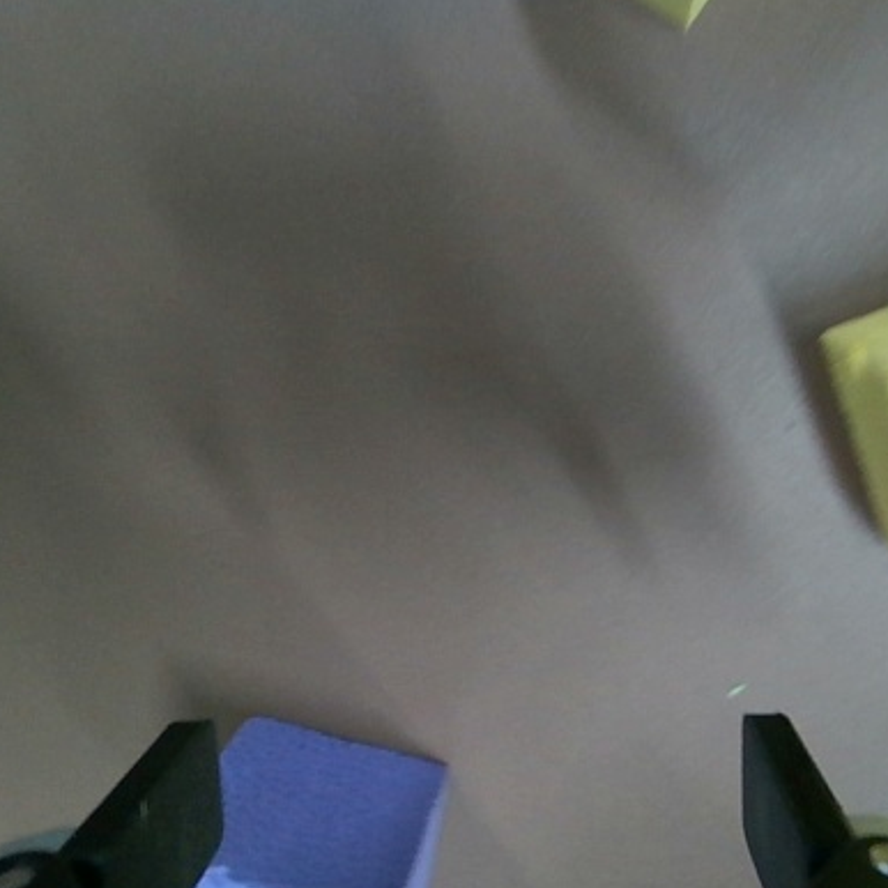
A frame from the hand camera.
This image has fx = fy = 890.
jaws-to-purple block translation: 3.9cm to the left; 5.0cm down; 3.4cm forward.
